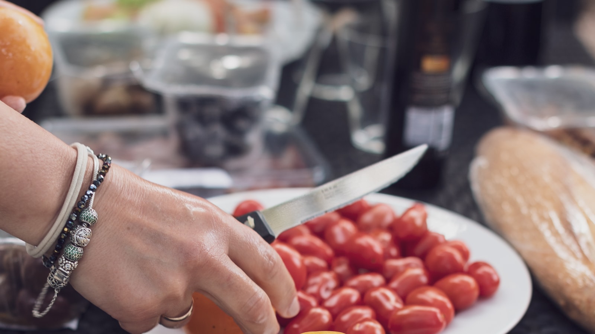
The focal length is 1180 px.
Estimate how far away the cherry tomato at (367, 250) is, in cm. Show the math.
Endpoints: (345, 252), (384, 252)
Physical size ≈ 2.5 cm
Apparent size = 384 − 345 = 39 px
Depth = focal length × physical size ÷ apparent size = 1180 × 2.5 ÷ 39 = 75.6 cm
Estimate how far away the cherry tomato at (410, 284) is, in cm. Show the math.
Endpoints: (393, 290), (425, 270)
Physical size ≈ 2.4 cm
Apparent size = √((425 − 393)² + (290 − 270)²) = 38 px
Depth = focal length × physical size ÷ apparent size = 1180 × 2.4 ÷ 38 = 74.5 cm
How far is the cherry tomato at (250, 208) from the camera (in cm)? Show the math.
Endpoints: (232, 214), (262, 205)
Physical size ≈ 2.1 cm
Apparent size = √((262 − 232)² + (214 − 205)²) = 31 px
Depth = focal length × physical size ÷ apparent size = 1180 × 2.1 ÷ 31 = 79.9 cm
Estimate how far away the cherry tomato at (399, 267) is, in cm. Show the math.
Endpoints: (381, 272), (420, 258)
Physical size ≈ 2.7 cm
Apparent size = √((420 − 381)² + (272 − 258)²) = 41 px
Depth = focal length × physical size ÷ apparent size = 1180 × 2.7 ÷ 41 = 77.7 cm
